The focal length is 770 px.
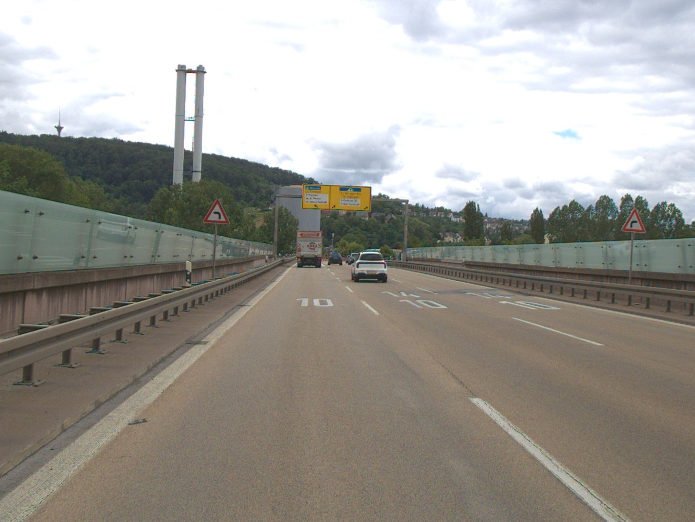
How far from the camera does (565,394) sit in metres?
8.93

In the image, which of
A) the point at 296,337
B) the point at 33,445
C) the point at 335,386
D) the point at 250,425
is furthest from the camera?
the point at 296,337

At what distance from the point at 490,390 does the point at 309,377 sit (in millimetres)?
2271

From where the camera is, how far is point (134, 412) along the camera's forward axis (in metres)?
7.49

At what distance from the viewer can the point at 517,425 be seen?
7.14m

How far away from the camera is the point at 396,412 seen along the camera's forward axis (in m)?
7.78

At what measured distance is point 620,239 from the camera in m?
25.0

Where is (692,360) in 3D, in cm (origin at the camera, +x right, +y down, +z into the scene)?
(532, 147, 1207)

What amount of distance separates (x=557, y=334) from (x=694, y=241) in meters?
9.07

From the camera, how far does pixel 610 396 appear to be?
8.85 m

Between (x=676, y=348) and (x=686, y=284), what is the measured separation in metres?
10.7

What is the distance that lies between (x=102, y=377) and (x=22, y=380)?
0.88 meters

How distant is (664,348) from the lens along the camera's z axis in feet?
45.2

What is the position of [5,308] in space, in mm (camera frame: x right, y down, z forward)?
(-4404, 585, 9864)

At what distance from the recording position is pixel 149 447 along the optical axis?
243 inches

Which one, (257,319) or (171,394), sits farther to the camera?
(257,319)

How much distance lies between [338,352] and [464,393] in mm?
4048

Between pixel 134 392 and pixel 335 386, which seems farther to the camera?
pixel 335 386

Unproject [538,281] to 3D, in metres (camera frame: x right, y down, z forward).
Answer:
(8.32, 0.86, 33.88)

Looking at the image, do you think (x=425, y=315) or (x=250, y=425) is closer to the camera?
(x=250, y=425)

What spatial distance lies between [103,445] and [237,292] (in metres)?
22.5

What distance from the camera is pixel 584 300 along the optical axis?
27142mm

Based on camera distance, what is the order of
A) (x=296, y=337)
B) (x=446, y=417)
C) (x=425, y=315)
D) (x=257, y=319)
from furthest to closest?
(x=425, y=315) → (x=257, y=319) → (x=296, y=337) → (x=446, y=417)
